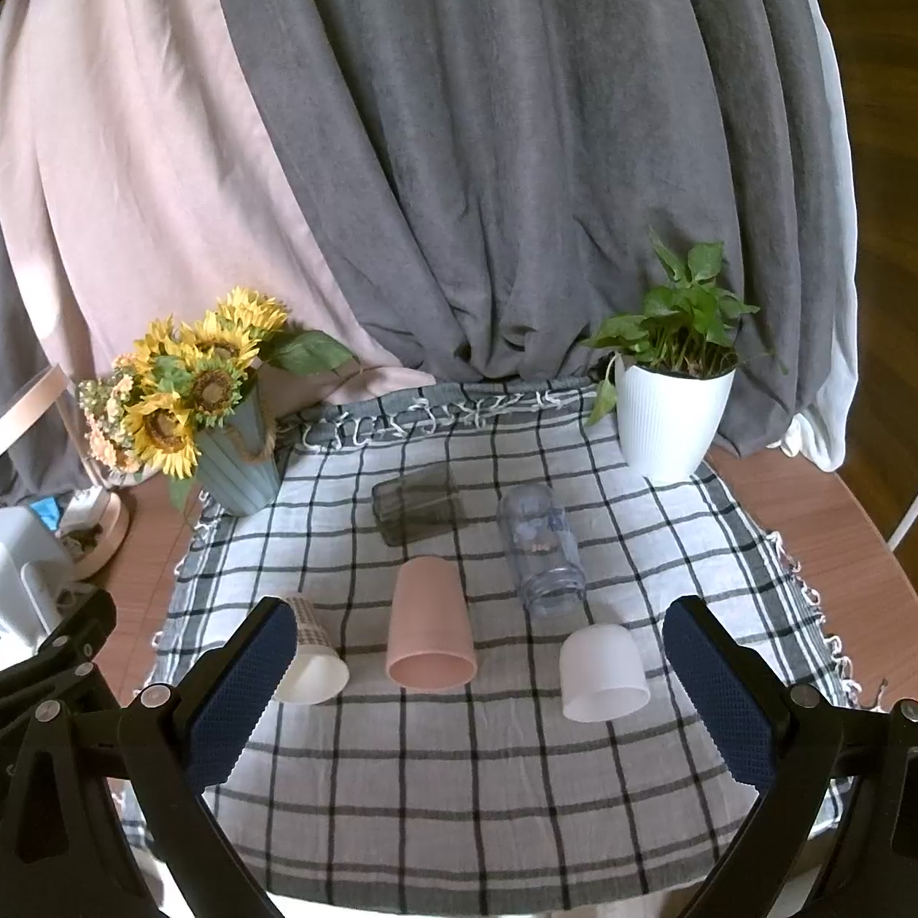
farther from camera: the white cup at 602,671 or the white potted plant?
the white potted plant
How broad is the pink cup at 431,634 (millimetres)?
~68 millimeters
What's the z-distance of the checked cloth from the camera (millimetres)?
~290 millimeters
